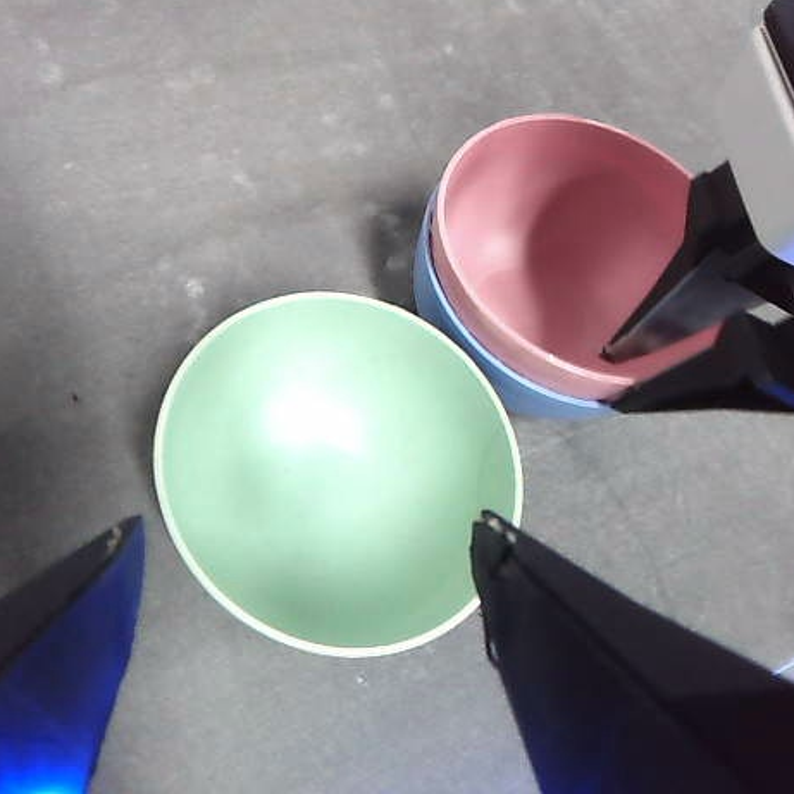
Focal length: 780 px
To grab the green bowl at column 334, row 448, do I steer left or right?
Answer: Right, judging by the image.
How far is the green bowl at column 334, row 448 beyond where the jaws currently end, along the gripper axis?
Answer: 23 centimeters more.
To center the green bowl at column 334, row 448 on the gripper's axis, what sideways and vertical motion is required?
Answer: It's 1 centimeter to the right and 9 centimeters down in the gripper's frame.
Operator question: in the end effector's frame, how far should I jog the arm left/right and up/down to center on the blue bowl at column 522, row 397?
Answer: The sideways and vertical offset from the gripper's axis to the blue bowl at column 522, row 397 is 10 centimeters to the right and 6 centimeters down.
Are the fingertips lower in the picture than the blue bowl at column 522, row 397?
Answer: Yes.
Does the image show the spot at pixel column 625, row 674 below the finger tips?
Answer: Yes.
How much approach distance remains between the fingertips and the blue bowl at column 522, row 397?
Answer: Approximately 22 centimeters.
